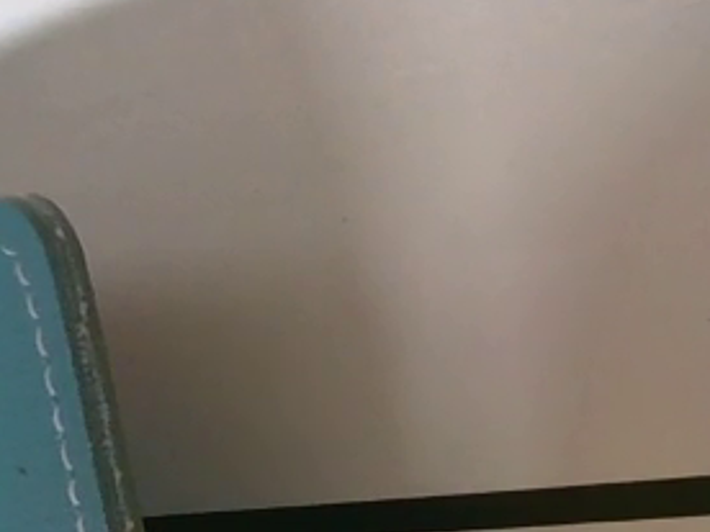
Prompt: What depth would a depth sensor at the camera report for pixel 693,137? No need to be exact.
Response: 9 cm, roughly.

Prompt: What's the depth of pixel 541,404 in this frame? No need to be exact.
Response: That's 10 cm.

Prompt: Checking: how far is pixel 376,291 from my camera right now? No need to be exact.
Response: About 11 cm from the camera.

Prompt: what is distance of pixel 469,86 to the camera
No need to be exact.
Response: It's about 10 cm away.

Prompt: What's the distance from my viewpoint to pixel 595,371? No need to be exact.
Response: Somewhere near 10 cm.

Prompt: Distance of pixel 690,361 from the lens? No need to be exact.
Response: It's 9 cm away.

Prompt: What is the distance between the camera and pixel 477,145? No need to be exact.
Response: Close to 10 cm.

